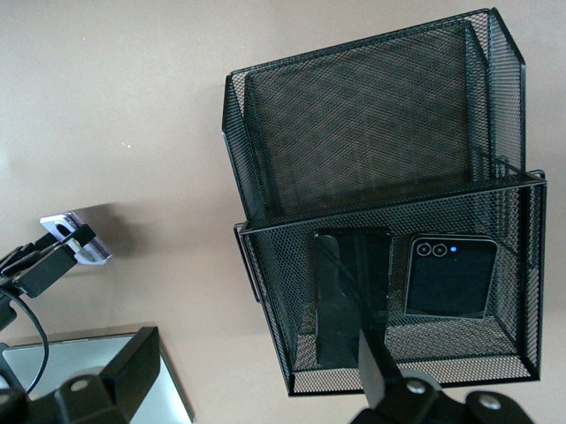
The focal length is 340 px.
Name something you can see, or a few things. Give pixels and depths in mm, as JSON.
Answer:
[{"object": "small black flip phone", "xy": [449, 276], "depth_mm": 302}, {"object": "longer black slab phone", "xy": [348, 296], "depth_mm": 330}]

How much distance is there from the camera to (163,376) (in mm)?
584

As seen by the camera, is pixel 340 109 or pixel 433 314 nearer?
pixel 433 314

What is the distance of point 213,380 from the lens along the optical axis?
58.0 centimetres

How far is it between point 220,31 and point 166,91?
0.097 metres

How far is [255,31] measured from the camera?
38.3 cm

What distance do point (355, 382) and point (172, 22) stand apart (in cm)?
45.0

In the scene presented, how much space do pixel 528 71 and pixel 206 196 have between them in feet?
1.315

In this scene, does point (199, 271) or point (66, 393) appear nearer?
point (66, 393)

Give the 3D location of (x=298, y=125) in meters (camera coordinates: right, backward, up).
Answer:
(0.016, -0.413, 0.106)

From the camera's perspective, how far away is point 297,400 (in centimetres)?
56.8

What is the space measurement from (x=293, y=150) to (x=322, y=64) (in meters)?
0.103

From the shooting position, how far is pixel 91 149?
0.459m

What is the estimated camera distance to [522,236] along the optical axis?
295 millimetres

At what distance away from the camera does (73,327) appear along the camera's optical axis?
579mm

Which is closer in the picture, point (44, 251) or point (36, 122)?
point (44, 251)

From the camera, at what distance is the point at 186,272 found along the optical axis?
509 millimetres

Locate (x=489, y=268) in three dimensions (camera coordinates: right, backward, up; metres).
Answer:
(0.178, -0.295, -0.048)
